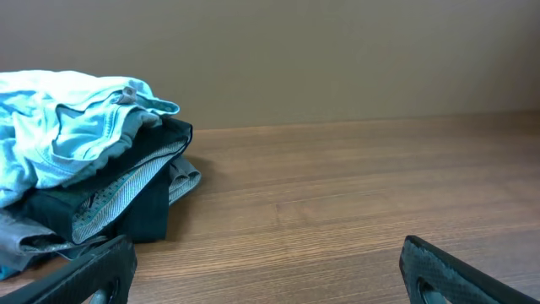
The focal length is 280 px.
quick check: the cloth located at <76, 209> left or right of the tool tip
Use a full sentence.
Compared with the jaws, the cloth located at <76, 209> is off to the left.
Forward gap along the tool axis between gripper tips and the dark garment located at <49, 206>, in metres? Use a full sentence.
Along where the gripper points, the separation between its tips and the dark garment located at <49, 206> is 0.128 m.
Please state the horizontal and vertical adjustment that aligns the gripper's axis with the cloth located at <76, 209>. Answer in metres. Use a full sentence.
The alignment correction needed for the cloth located at <76, 209> in the gripper's own frame is 0.175 m left and 0.082 m down.
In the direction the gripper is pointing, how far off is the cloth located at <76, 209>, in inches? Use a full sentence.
In the pointing direction, the distance still to close between the jaws and the cloth located at <76, 209> is 5.0 in.
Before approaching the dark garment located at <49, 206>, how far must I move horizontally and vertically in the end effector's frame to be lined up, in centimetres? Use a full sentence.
The sideways and vertical offset from the gripper's axis to the dark garment located at <49, 206> is 20.0 cm left and 8.0 cm down.
